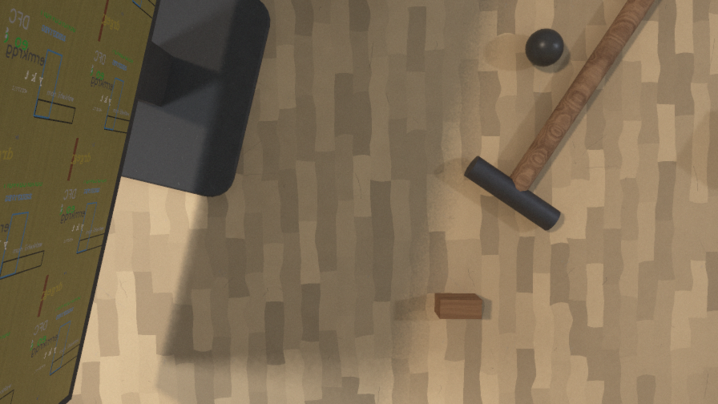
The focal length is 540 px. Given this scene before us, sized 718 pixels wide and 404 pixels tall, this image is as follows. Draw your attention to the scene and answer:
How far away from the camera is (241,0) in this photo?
1.897ft

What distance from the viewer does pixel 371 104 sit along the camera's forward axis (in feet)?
1.973

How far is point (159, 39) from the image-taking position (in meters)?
0.576

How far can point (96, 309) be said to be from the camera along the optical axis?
600 mm

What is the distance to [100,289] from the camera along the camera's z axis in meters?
0.599

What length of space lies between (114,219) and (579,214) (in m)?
0.520

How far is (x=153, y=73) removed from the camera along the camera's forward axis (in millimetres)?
534

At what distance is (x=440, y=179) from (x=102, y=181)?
0.343m

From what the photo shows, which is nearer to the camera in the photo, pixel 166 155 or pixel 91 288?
pixel 91 288

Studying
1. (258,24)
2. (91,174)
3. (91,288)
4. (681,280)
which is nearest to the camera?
(91,174)

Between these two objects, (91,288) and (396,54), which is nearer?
(91,288)

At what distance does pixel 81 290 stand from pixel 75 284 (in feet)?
0.054

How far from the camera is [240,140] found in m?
0.588

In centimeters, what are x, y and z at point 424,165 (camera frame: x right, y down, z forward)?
(7.3, -4.1, 60.9)

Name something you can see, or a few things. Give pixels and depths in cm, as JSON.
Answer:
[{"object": "ball", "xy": [544, 47], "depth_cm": 56.9}, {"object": "hammer", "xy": [558, 125], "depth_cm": 58.8}, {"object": "block", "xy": [457, 306], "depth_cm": 58.7}]

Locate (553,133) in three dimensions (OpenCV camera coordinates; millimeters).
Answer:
(210, -74, 588)

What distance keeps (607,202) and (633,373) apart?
0.203m

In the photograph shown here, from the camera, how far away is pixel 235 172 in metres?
0.593
